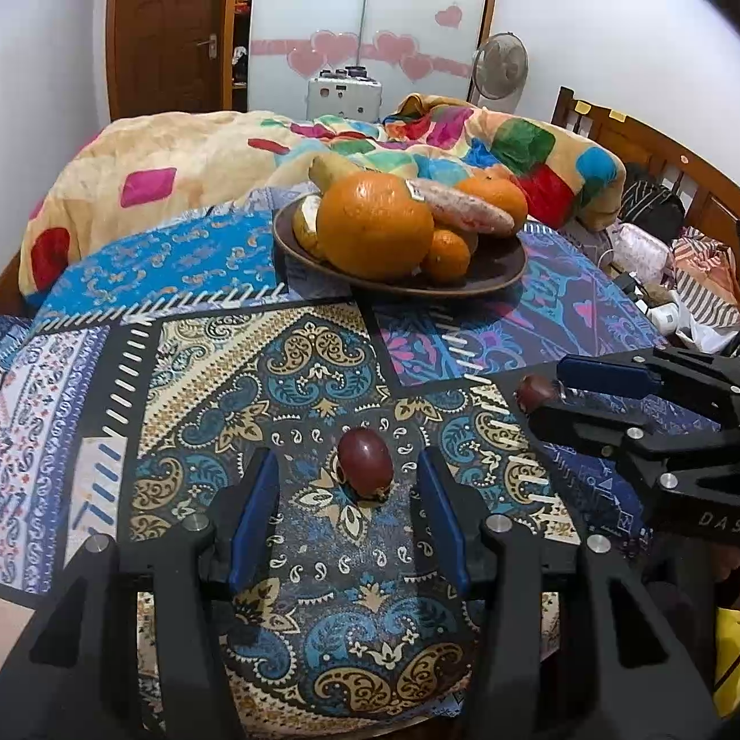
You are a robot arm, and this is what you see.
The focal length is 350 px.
Measured point to point, the dark red fruit at (365,458) and the brown plate at (497,263) are 19.1 cm apart.
The longest side of the dark red fruit at (365,458) is approximately 2.7 cm.
Side to side, the width of the dark red fruit at (365,458) is about 1.8 cm.
In the comparison between the dark red fruit at (365,458) and the colourful blanket at (149,168), the closer to the camera is the dark red fruit.
